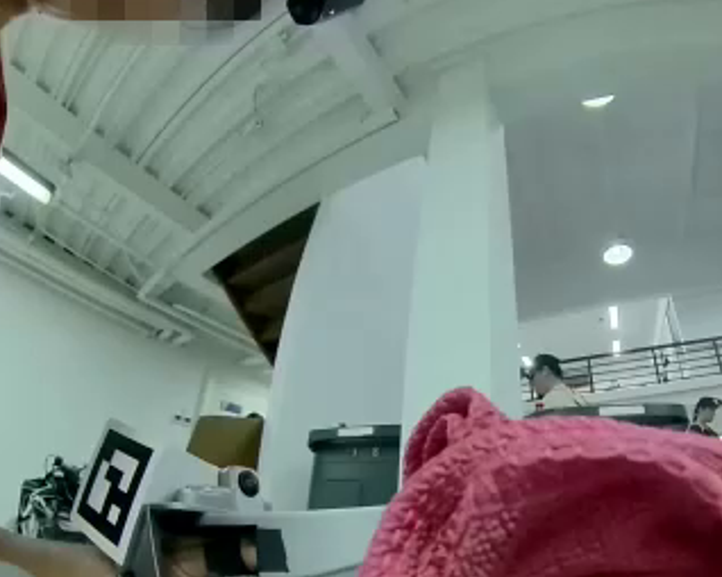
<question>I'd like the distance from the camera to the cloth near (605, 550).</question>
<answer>0.04 m</answer>
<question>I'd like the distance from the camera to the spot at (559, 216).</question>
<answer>4.61 m</answer>
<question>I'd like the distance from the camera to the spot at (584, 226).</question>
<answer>4.56 m</answer>
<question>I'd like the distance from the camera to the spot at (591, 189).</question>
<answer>4.05 m</answer>
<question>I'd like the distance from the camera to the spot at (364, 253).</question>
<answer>1.80 m</answer>
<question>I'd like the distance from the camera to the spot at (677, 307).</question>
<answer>4.63 m</answer>
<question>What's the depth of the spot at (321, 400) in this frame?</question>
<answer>1.40 m</answer>
